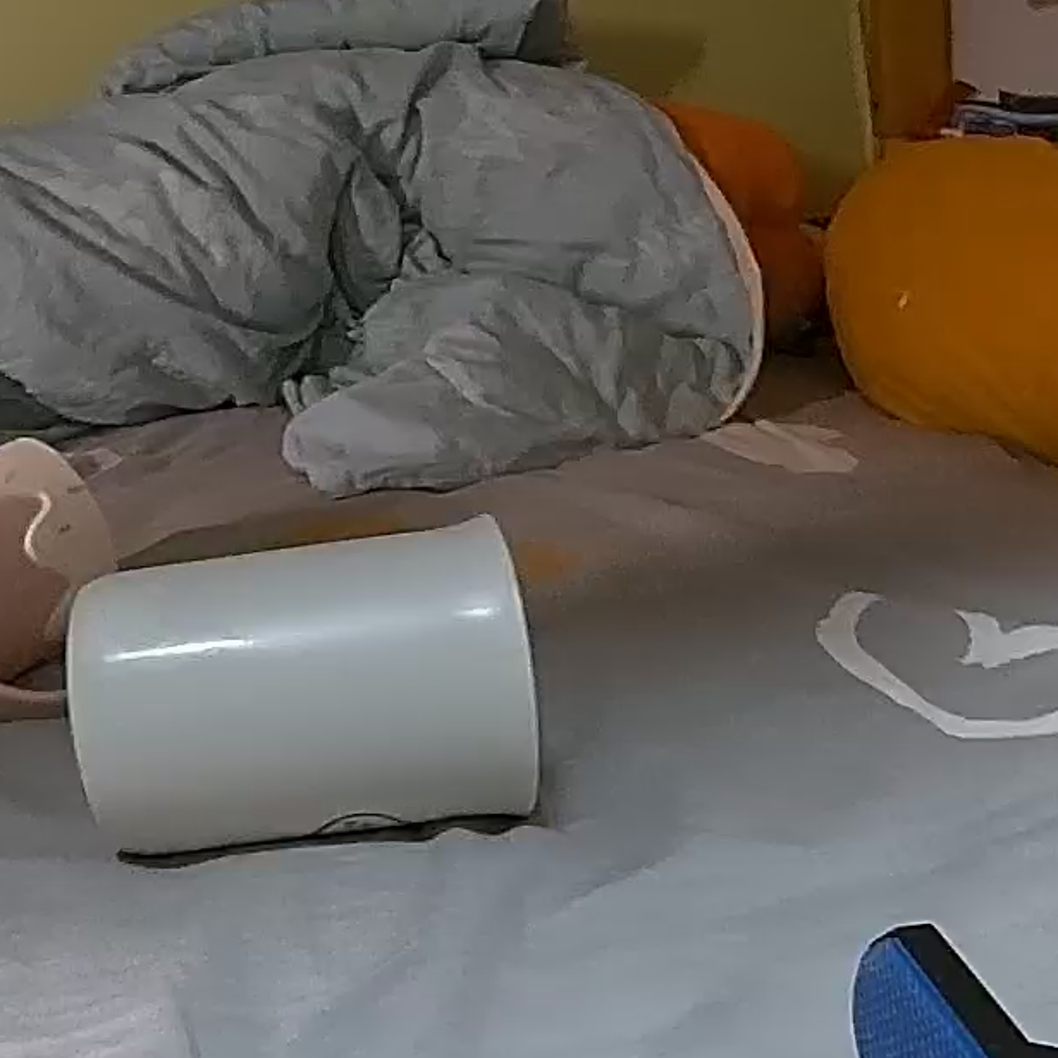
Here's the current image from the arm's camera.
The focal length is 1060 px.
- If this picture were projected onto a translucent screen, which side would the white mug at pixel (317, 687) be on for someone watching from behind it: right or left? Format: JSON
- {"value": "right"}
- Suppose the picture is shown in a mirror. Does the white mug then appear on the right? Format: JSON
- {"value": "yes"}
